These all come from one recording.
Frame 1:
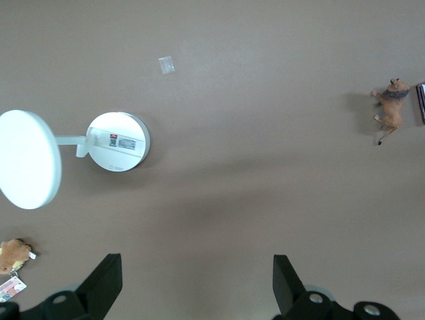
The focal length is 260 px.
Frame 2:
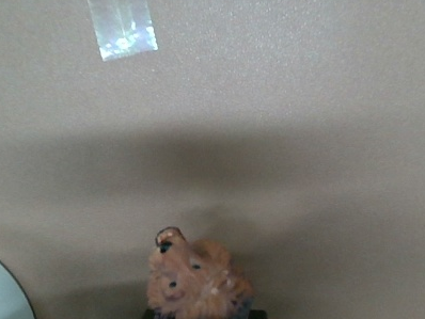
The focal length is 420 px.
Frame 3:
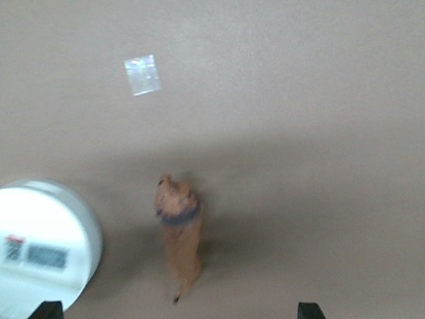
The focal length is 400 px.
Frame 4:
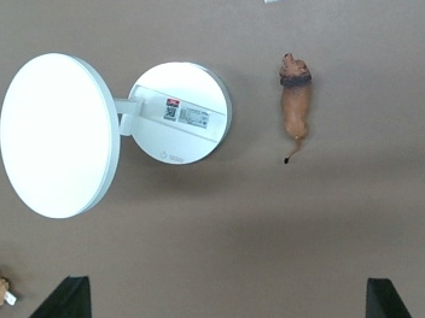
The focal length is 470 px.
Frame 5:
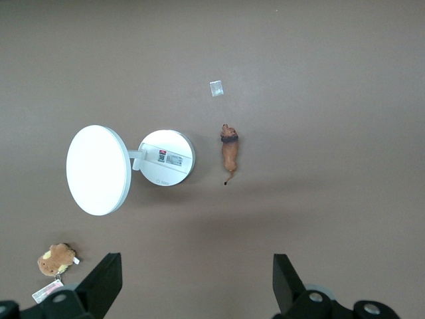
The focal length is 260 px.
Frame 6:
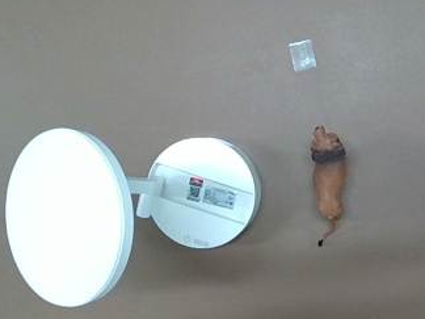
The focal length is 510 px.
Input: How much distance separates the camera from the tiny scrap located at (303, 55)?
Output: 54.4cm.
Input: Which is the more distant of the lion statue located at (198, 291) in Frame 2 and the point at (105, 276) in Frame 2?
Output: The point at (105, 276) in Frame 2.
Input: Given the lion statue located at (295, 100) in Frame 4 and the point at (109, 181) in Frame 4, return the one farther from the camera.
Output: The lion statue located at (295, 100) in Frame 4.
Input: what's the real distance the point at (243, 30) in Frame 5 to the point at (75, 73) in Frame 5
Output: 37.2cm.
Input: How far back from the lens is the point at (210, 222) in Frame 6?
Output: 54.7cm.
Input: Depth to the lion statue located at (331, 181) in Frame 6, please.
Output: 49.3cm.
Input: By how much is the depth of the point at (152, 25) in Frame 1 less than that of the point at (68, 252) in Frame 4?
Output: 14.0cm.
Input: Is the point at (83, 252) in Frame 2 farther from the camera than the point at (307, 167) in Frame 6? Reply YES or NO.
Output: NO.
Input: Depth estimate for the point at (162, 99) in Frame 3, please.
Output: 33.8cm.
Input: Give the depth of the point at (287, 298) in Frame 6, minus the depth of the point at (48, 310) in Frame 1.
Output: 45.9cm.
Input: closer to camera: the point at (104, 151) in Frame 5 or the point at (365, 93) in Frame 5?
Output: The point at (104, 151) in Frame 5.
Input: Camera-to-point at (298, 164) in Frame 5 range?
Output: 54.5cm.
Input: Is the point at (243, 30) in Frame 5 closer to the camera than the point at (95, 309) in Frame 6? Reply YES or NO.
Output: YES.
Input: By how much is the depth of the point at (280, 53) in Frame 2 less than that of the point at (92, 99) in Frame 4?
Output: 14.3cm.
